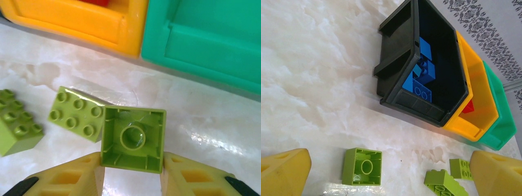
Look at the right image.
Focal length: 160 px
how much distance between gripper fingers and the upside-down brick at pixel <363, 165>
The separation between the fingertips and the upside-down brick at pixel <363, 165> measures 7.5 centimetres.
